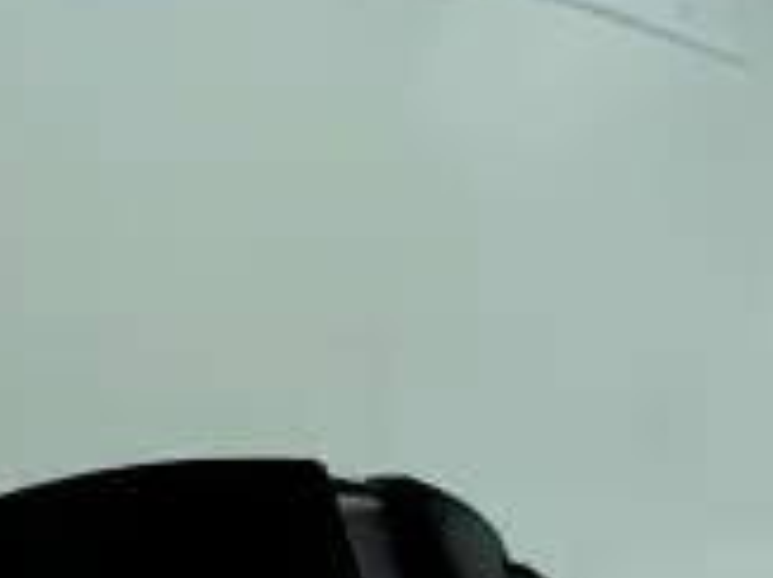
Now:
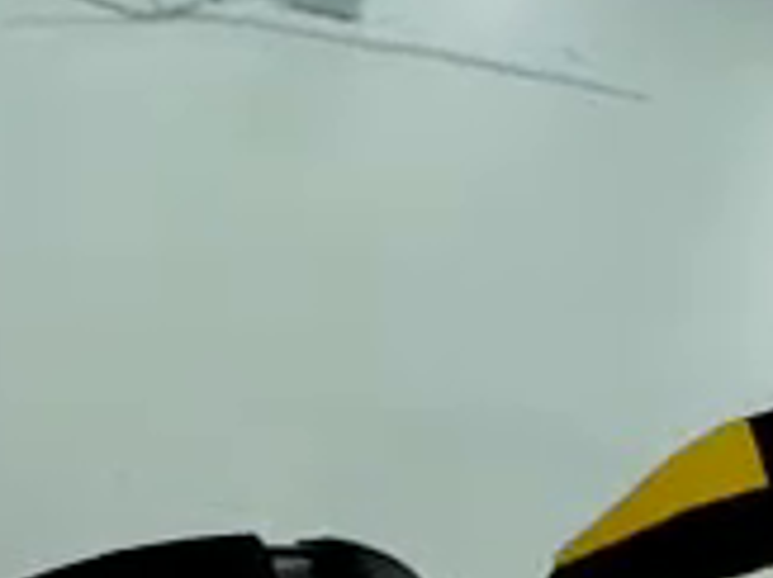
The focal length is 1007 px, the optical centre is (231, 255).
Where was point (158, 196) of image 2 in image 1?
[248, 101]
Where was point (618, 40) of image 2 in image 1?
[731, 6]
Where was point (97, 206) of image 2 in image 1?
[182, 104]
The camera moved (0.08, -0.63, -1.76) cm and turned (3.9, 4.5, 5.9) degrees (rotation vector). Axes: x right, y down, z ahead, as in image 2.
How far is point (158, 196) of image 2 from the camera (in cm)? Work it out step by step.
Same point in image 1: (248, 101)
Lens distortion: small
With the camera's turn undone = (248, 101) rotated by (-3.9, -4.5, -5.9) degrees = (157, 173)
Disparity in y = 173 - 196 = -23 px
Pixels from centre = 173 - 255 = -82 px
Depth = (focal length · move down - pixels from centre · move ahead) / disparity = (1007 · (-0.63) - (-82) · (-1.76)) / (-23) = (-634.41 - 144.32) / (-23) = -778.73 / (-23) = 33.9 cm
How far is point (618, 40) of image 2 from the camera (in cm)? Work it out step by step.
Same point in image 1: (731, 6)
Lens distortion: too large to triangulate
Depth by eye ≈ 67.9 cm
